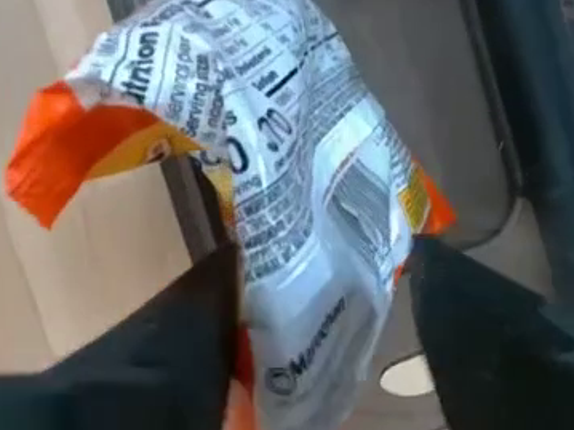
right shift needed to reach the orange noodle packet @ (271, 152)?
no
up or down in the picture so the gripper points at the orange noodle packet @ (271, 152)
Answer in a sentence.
To point right at the orange noodle packet @ (271, 152), the image-frame shift for the gripper is up.
